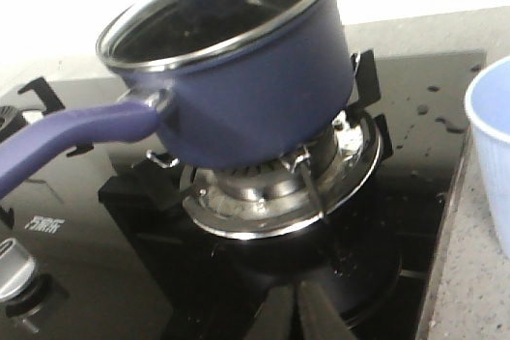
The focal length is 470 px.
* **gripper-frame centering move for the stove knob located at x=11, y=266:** 225 millimeters left / 117 millimeters down.
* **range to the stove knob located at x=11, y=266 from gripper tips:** 347 millimeters.
